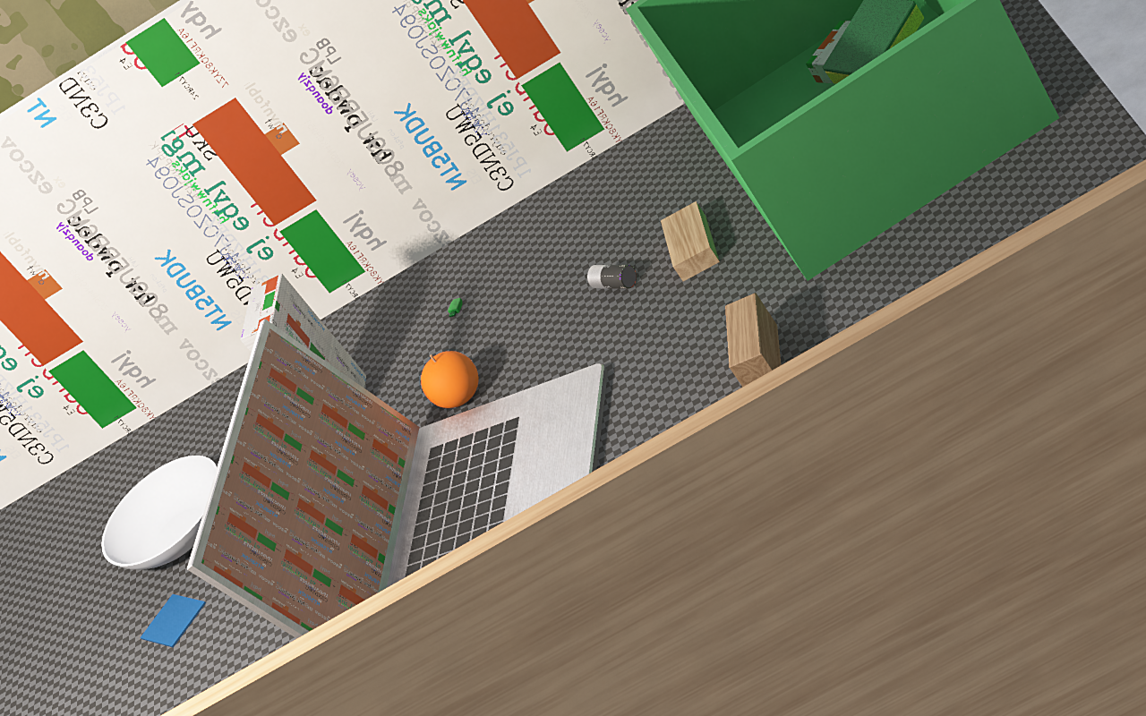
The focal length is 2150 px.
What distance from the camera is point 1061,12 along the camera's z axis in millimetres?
3611

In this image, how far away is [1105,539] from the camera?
169.8 cm

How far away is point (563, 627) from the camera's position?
5.447 ft

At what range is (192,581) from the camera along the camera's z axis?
238.4 centimetres

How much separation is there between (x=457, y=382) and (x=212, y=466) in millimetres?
334

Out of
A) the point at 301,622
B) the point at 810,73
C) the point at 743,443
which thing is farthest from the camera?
the point at 810,73

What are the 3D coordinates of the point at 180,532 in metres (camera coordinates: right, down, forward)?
(-0.450, 0.201, 2.460)

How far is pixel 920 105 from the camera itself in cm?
211.2

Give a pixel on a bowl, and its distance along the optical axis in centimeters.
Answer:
[159,515], 250.2 centimeters

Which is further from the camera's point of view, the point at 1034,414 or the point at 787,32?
the point at 787,32

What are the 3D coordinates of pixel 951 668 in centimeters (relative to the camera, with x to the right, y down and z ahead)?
(30.8, 25.3, 175.1)

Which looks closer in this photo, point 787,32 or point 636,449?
point 636,449

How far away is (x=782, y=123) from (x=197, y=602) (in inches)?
32.67

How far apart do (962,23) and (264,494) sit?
82.2 cm

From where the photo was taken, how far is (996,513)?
5.462 feet

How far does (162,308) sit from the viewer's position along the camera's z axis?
265.4cm

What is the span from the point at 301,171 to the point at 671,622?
1.079m

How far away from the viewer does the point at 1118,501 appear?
167.8 centimetres

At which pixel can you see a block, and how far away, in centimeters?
(689, 241), 230.5 centimeters
